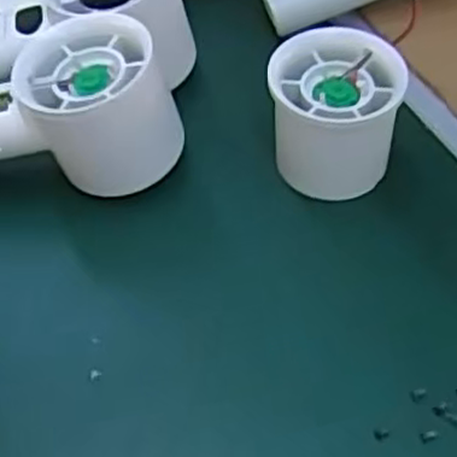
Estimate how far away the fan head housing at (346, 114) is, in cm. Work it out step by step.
Edges: (337, 26), (337, 201)
True size ≈ 7.5 cm
Size in pixels = 201 - 26 = 175 px
Focal length ≈ 810 px
Depth = focal length × true size / size in pixels = 810 × 7.5 / 175 = 34.7 cm
